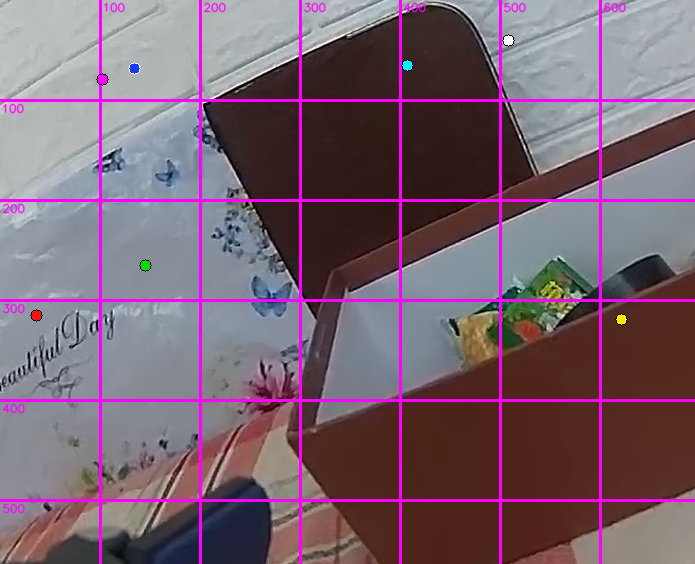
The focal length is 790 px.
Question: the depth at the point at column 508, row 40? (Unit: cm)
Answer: 54.8 cm.

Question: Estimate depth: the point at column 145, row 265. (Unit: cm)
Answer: 60.0 cm.

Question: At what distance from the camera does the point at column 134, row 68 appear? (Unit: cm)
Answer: 58.0 cm.

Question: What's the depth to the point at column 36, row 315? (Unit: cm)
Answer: 62.1 cm.

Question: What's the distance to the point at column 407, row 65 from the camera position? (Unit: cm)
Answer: 54.3 cm.

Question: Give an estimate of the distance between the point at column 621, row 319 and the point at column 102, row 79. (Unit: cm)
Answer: 46.2 cm.

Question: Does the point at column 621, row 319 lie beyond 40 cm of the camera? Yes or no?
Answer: No.

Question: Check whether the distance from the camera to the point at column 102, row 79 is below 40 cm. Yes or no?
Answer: No.

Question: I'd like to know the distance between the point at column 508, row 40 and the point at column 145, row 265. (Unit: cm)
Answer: 31.9 cm.

